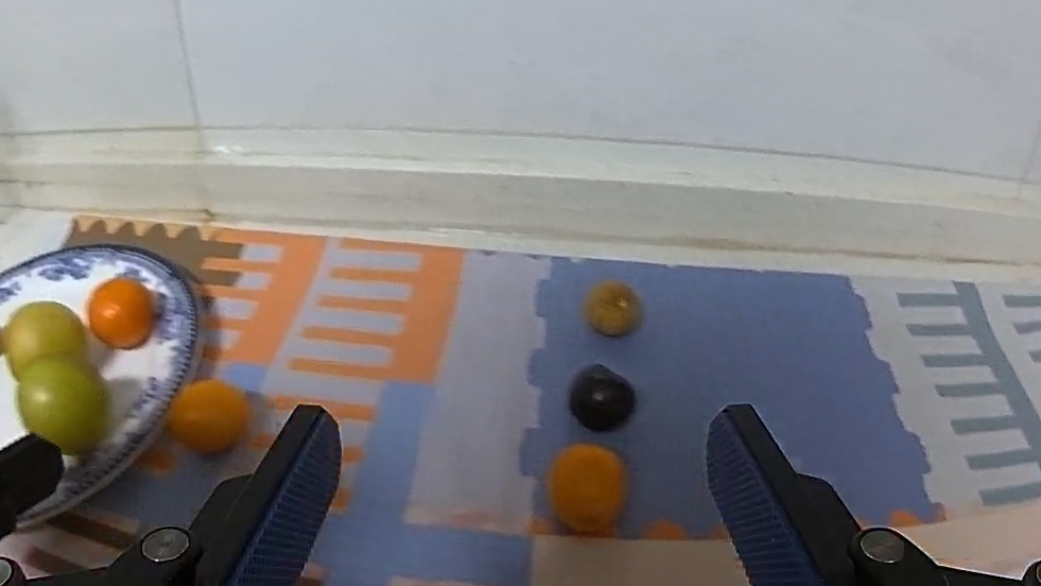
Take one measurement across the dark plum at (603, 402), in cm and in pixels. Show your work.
Physical size ~ 3.0 cm
Edges: (572, 381), (628, 419)
Apparent size = sqrt((628 - 572)**2 + (419 - 381)**2) = 68 px
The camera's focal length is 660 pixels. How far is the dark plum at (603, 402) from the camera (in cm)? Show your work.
Distance from the camera = focal length * physical size / apparent size = 660 * 3.0 / 68 = 29.1 cm
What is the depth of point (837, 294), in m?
0.360
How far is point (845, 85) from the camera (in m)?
0.354
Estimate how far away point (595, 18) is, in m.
0.348
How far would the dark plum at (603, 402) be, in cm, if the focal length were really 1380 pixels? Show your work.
Distance from the camera = focal length * physical size / apparent size = 1380 * 3.0 / 68 = 60.9 cm
